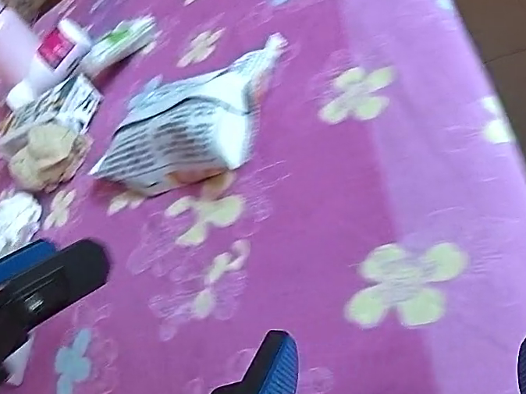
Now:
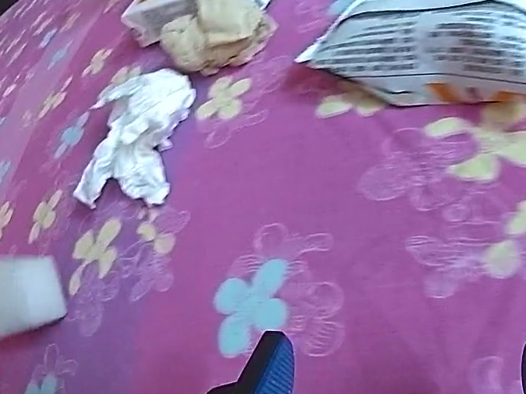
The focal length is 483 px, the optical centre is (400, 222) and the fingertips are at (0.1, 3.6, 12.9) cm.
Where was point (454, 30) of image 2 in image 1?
[167, 128]
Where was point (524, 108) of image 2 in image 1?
[230, 176]
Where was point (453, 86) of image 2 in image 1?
[179, 172]
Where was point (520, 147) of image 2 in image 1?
[223, 211]
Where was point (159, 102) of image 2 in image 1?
[11, 223]
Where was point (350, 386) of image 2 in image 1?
out of view
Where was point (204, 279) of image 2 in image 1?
[48, 351]
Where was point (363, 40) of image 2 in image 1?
[120, 150]
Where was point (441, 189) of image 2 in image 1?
[171, 256]
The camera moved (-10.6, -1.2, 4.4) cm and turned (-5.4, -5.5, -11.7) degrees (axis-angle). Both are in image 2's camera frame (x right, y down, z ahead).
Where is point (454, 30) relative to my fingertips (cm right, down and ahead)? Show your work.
In image 1: (167, 128)
Lens distortion: too large to triangulate
Estimated depth ≈ 18.6 cm
Right of the camera ≈ 2.2 cm
Down from the camera ≈ -7.9 cm
From the fingertips = (right, down, depth) - fingertips = (2.2, -7.9, 18.6) - (0.1, 3.6, 12.9) = (2.1, -11.5, 5.7) cm
Between the fingers? no
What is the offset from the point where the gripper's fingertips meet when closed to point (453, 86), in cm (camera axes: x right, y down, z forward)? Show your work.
In image 1: (179, 172)
Lens distortion: too large to triangulate
Estimated depth ≈ 19.8 cm
Right of the camera ≈ 2.2 cm
Down from the camera ≈ -5.8 cm
From the fingertips = (right, down, depth) - fingertips = (2.2, -5.8, 19.8) - (0.1, 3.6, 12.9) = (2.1, -9.4, 6.9) cm
Between the fingers? no
